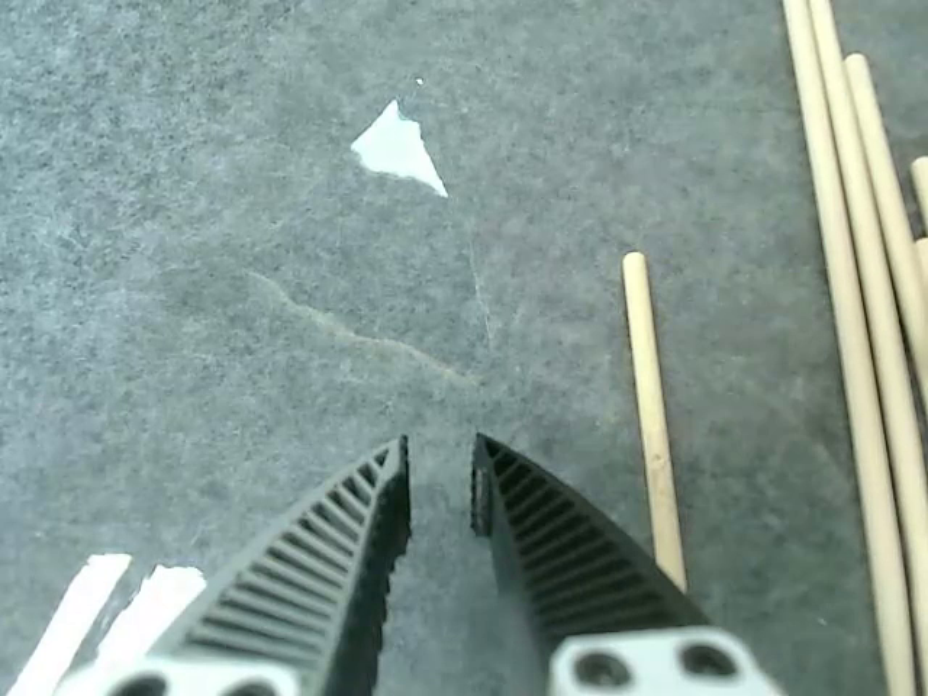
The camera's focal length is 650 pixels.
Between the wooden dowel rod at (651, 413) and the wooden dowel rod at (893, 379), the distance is 5 centimetres.
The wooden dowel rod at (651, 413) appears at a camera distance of 15 centimetres.
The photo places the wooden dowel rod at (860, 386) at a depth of 15 centimetres.
